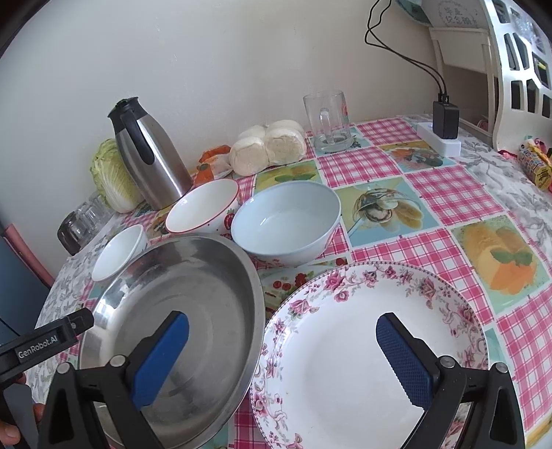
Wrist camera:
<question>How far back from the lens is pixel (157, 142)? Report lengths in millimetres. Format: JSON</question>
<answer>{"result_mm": 419}</answer>
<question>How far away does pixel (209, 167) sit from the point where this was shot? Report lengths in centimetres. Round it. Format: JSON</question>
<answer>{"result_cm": 45}</answer>
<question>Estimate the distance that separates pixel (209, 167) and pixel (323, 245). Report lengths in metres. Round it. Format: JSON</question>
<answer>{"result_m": 0.35}</answer>
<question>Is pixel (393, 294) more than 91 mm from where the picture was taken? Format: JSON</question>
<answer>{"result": true}</answer>
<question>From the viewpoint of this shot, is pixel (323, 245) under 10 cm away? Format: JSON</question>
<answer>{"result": false}</answer>
